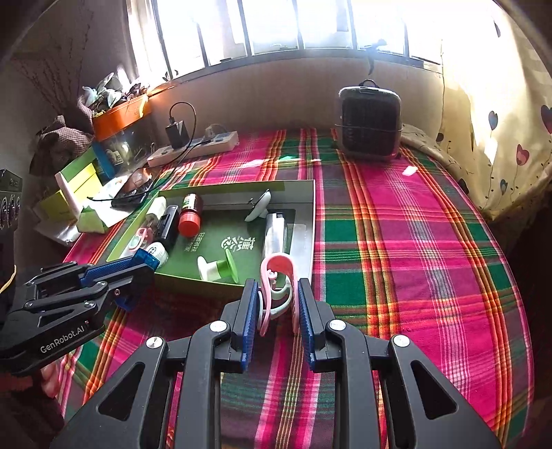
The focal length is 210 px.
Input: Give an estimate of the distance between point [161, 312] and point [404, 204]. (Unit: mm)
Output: About 325 millimeters
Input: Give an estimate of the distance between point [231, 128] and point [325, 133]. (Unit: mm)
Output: About 282 millimeters
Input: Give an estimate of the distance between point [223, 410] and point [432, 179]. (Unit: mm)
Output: About 427 millimeters
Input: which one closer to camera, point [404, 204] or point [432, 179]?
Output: Point [404, 204]
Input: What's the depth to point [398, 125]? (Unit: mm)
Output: About 280 millimeters
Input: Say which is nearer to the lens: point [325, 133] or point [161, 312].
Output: Point [161, 312]
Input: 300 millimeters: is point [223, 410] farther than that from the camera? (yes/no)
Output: No
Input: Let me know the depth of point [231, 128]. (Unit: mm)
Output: About 573 millimeters
